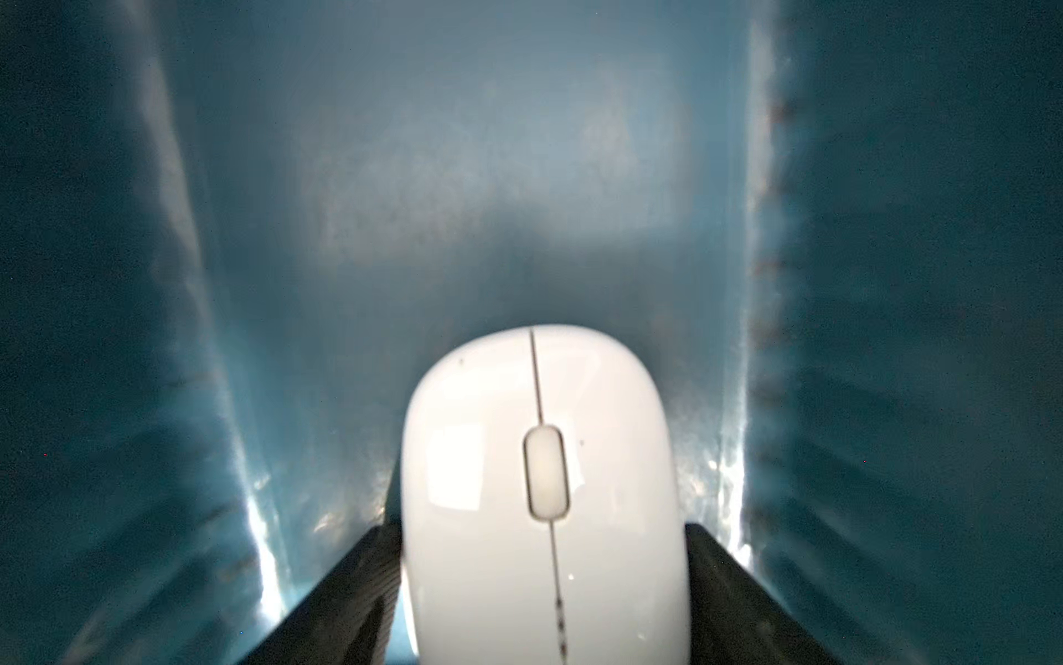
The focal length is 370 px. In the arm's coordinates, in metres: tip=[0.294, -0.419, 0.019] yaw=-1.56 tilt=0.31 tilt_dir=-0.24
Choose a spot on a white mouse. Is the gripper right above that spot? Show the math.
White mouse: at (544, 546)
Spot straight below the gripper: (529, 542)
Error right in the image ≈ 0.001 m
Error up in the image ≈ 0.016 m
Image right, in the arm's axes = (cos(yaw), sin(yaw)) = (cos(-1.56), sin(-1.56)) = (0.011, -1.000)
Image up, in the arm's axes = (-sin(yaw), cos(yaw)) = (1.000, 0.011)
Move = error right × image right + error up × image up = 0.001 × (0.011, -1.000) + 0.016 × (1.000, 0.011) = (0.016, -0.001) m
New position = tip + move = (0.294, -0.419) + (0.016, -0.001) = (0.310, -0.420) m
Length of the move = √(0.016² + (-0.001)²) = 0.016 m
Lined up (within 0.02 m)? 0.016 < 0.02, so yes
